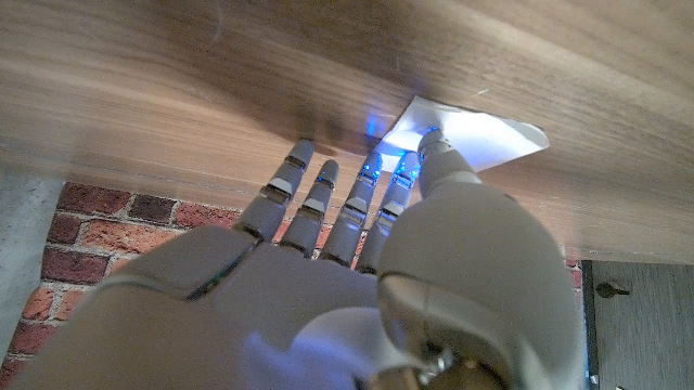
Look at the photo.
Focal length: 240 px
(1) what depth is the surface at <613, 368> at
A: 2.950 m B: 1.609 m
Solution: B: 1.609 m
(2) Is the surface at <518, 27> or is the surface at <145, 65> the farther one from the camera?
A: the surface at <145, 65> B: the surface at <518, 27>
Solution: A: the surface at <145, 65>
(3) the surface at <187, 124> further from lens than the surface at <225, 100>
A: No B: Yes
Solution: B: Yes
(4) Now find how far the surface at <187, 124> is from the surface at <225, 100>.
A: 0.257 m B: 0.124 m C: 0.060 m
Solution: C: 0.060 m
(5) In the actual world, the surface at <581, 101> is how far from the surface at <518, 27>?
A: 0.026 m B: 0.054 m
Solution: B: 0.054 m
